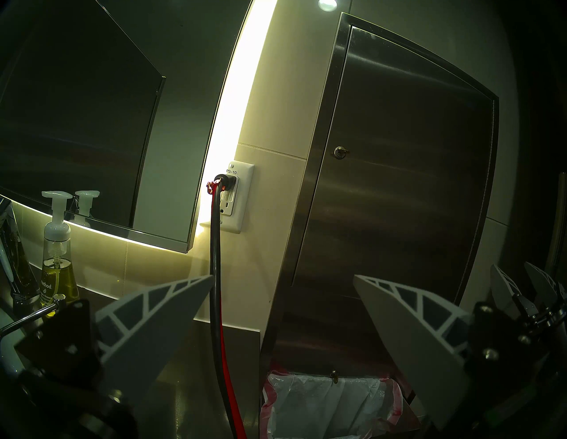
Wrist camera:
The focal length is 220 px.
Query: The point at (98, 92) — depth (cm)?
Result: 26.6 centimeters.
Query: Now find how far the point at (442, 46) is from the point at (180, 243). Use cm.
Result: 65.8 centimeters.
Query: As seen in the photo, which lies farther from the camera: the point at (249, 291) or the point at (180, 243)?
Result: The point at (249, 291).
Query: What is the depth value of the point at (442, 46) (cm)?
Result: 36.9 centimeters.
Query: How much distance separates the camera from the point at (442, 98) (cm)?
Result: 37.8 centimeters.
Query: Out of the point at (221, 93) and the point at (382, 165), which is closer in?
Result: The point at (221, 93).
